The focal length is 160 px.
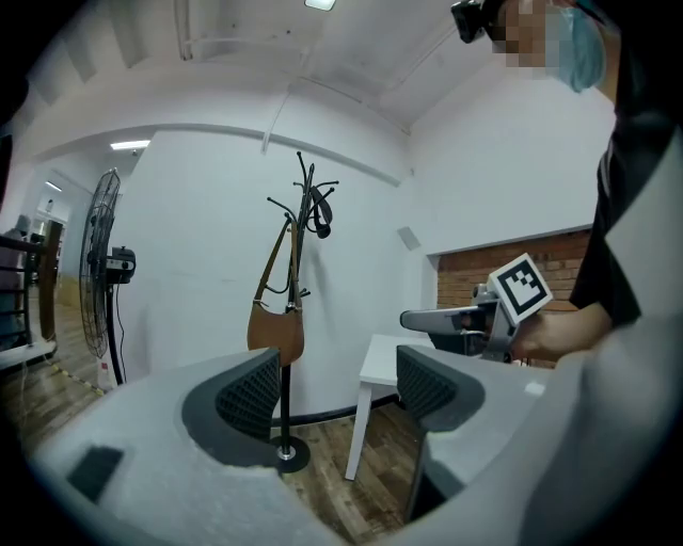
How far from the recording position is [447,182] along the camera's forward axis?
3.842 feet

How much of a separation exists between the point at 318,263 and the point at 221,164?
100.5 centimetres

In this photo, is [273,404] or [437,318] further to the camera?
[437,318]

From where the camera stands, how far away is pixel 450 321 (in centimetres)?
17.3

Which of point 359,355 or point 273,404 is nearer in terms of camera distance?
point 273,404

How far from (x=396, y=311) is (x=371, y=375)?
0.866 meters

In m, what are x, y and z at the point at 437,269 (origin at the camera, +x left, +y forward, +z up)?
(-0.873, 1.346, 0.017)

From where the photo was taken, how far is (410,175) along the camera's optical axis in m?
1.520

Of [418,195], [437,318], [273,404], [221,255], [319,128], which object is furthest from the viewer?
[418,195]

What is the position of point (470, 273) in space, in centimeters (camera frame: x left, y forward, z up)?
(-100.7, 106.6, -1.9)

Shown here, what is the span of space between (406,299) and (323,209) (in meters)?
1.047

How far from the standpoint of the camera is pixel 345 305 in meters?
1.138

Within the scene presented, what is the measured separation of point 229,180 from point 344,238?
909 mm

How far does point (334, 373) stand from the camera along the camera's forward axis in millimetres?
1054

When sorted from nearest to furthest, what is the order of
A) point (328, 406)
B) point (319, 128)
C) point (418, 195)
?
point (328, 406) < point (319, 128) < point (418, 195)

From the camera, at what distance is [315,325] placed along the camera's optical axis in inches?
40.84

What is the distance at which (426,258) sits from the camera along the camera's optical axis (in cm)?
131.9

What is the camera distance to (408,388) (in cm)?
7.2

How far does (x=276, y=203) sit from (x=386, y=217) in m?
0.971

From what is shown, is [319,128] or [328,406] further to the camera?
[319,128]

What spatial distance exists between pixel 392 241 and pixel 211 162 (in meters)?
1.552

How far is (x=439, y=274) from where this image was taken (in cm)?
132.6

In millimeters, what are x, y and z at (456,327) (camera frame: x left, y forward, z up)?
(-142, 169, -71)
